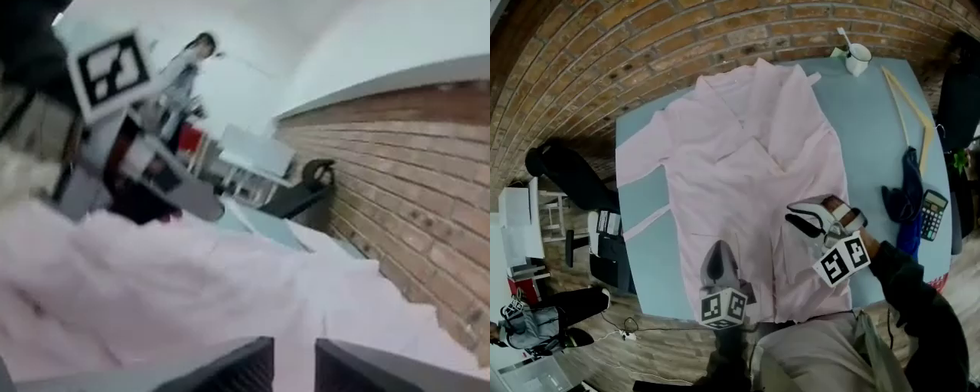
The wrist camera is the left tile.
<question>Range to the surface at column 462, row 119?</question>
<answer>43.3 centimeters</answer>
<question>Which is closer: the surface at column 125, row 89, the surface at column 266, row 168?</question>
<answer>the surface at column 125, row 89</answer>
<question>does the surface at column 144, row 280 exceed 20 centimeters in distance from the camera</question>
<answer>yes</answer>
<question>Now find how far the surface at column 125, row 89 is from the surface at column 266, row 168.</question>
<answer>168.1 centimeters</answer>
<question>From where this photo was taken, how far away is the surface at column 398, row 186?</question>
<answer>61.4 centimeters</answer>
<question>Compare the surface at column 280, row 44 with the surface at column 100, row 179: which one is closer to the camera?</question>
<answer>the surface at column 100, row 179</answer>
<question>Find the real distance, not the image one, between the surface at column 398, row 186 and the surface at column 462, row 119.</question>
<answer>29.8 centimeters</answer>
